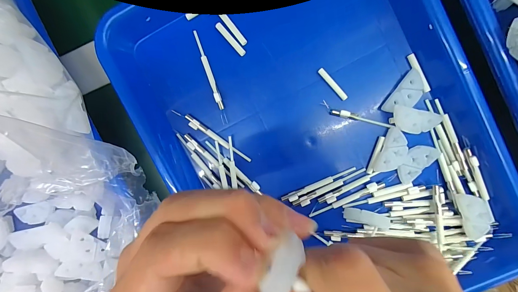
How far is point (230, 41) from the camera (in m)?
0.215
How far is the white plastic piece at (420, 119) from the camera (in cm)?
20.7
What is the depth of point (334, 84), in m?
0.214
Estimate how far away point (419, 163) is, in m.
0.214
